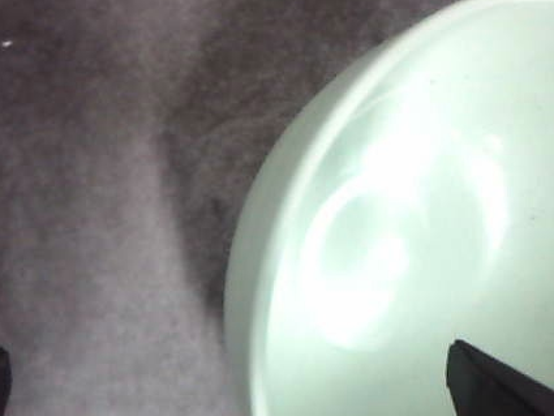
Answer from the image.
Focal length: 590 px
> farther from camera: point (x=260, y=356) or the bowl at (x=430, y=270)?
the bowl at (x=430, y=270)
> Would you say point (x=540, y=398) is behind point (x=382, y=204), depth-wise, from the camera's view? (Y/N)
N
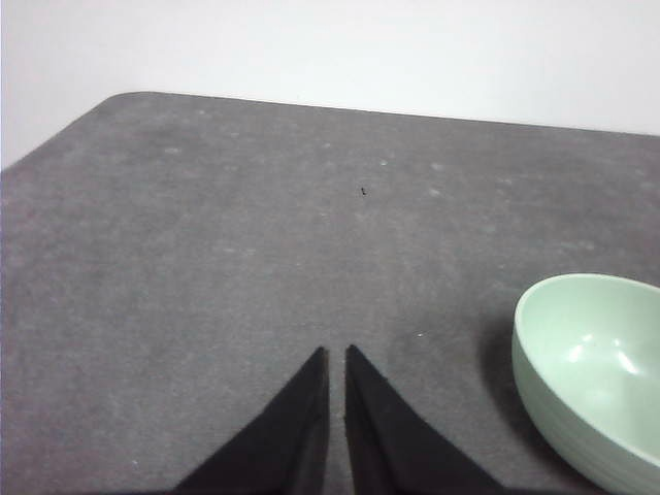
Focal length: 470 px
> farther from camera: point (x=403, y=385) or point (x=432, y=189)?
point (x=432, y=189)
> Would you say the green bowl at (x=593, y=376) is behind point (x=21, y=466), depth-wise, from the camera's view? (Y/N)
Y
